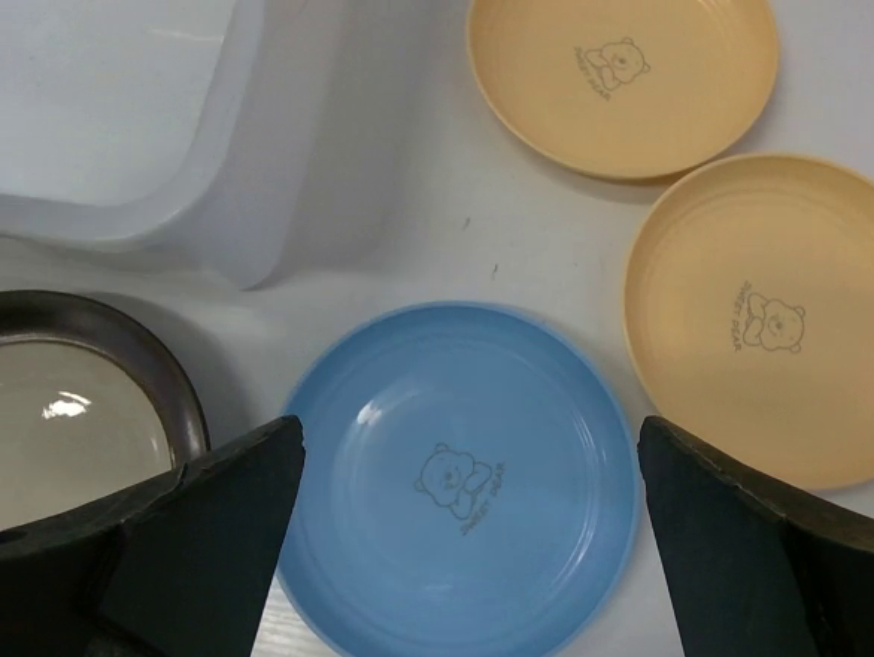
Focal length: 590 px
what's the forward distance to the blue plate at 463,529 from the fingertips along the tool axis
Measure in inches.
About 2.1 in along the axis.
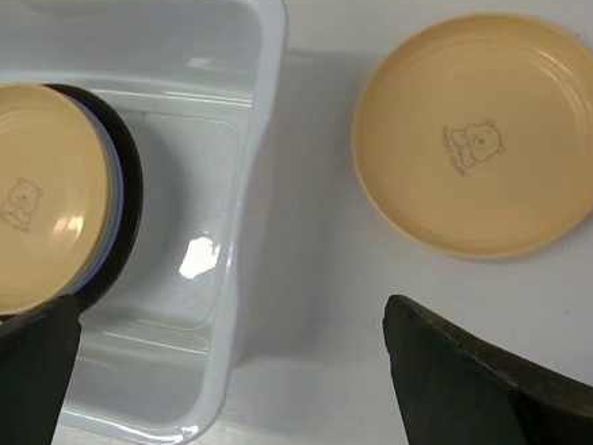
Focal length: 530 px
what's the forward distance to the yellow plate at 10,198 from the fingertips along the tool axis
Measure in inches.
About 9.7 in along the axis.
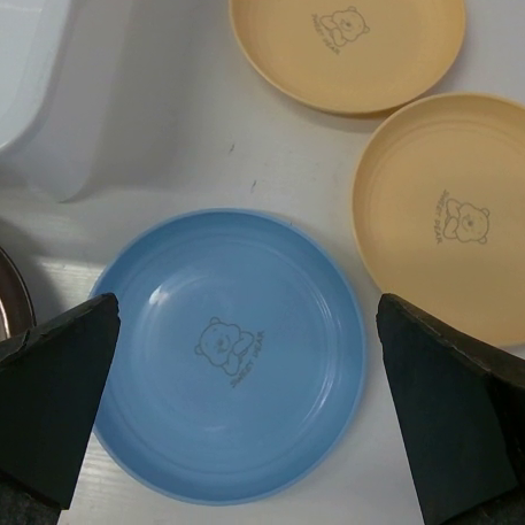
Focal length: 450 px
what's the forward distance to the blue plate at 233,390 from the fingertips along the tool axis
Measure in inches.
About 1.9 in along the axis.
